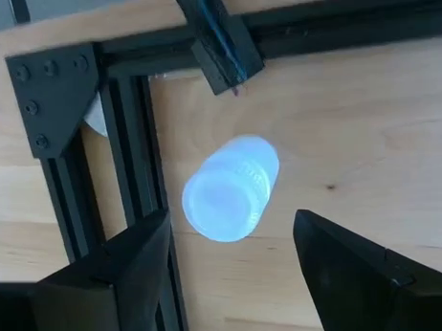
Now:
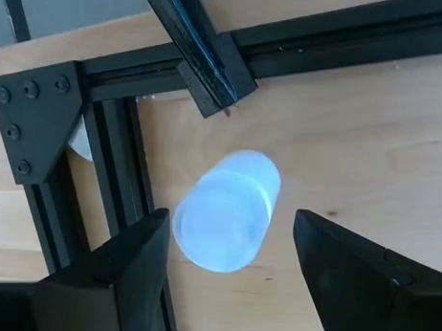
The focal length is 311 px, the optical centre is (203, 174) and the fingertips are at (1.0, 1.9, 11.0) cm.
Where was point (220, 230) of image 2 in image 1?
[224, 205]
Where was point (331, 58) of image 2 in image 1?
[335, 40]
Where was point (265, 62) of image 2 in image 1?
[273, 43]
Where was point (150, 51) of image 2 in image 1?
[165, 32]
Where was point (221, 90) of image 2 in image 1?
[232, 69]
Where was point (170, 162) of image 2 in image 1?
[181, 138]
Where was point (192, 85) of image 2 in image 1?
[205, 65]
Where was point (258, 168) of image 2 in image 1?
[259, 153]
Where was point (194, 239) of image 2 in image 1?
[201, 212]
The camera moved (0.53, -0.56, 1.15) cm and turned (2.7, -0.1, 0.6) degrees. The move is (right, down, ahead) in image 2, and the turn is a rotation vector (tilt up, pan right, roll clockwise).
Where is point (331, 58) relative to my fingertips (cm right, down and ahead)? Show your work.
In image 1: (335, 40)
Lens distortion: small
With the camera's turn undone = (335, 40) rotated by (-2.7, 0.1, -0.6) degrees = (332, 56)
Shift in y = 56 - 58 = -2 px, too small to triangulate
Depth ≈ 12.1 cm
Right of the camera = (x - centre x) × depth / focal length = (331 - 203) × 12.1 / 311 = 5.0 cm
Down from the camera = (y - centre y) × depth / focal length = (58 - 174) × 12.1 / 311 = -4.5 cm
Offset = (right, down, depth) - fingertips = (5.0, -4.5, 12.1) - (1.0, 1.9, 11.0) = (4.0, -6.4, 1.1) cm
Between the fingers? no
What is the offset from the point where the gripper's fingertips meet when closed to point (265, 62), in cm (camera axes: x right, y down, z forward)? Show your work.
In image 1: (273, 43)
Lens distortion: small
With the camera's turn undone = (273, 43) rotated by (-2.7, 0.1, -0.6) degrees = (271, 59)
Shift in x = 271 - 265 = 6 px, too small to triangulate
Depth ≈ 12.8 cm
Right of the camera = (x - centre x) × depth / focal length = (265 - 203) × 12.8 / 311 = 2.6 cm
Down from the camera = (y - centre y) × depth / focal length = (62 - 174) × 12.8 / 311 = -4.6 cm
Offset = (right, down, depth) - fingertips = (2.6, -4.6, 12.8) - (1.0, 1.9, 11.0) = (1.6, -6.5, 1.8) cm
Between the fingers? no
